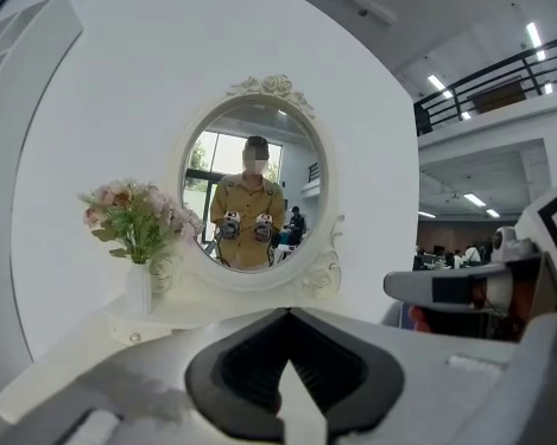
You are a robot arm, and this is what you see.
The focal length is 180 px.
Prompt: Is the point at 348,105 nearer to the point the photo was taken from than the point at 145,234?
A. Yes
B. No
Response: B

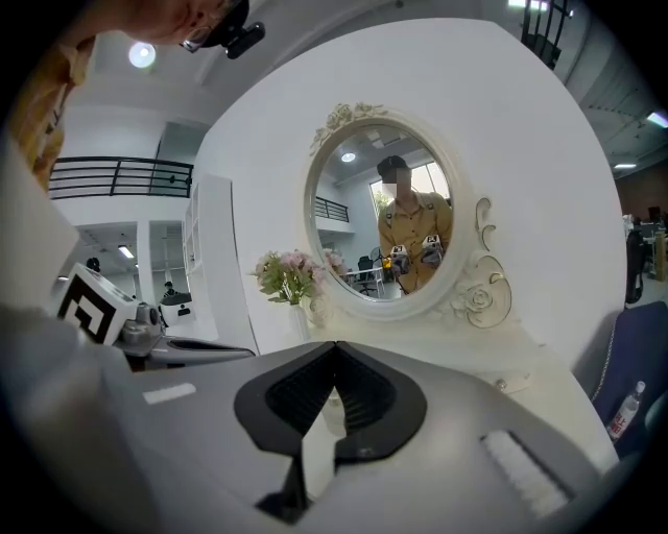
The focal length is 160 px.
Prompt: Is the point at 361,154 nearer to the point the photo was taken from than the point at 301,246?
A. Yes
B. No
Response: A

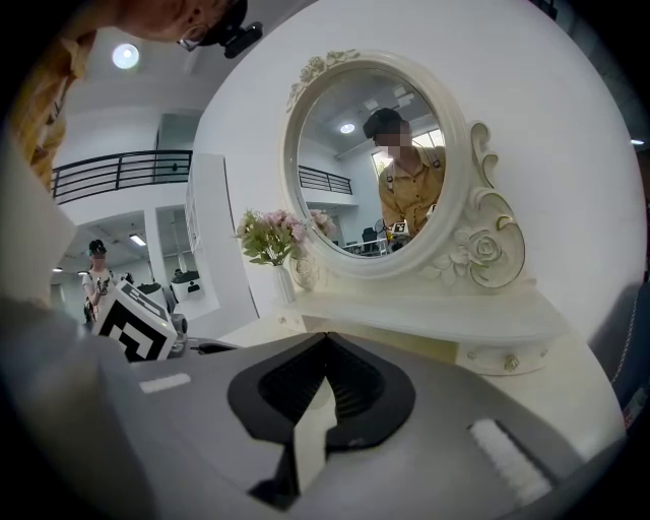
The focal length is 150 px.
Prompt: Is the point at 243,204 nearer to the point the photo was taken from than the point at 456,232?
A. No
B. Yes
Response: A

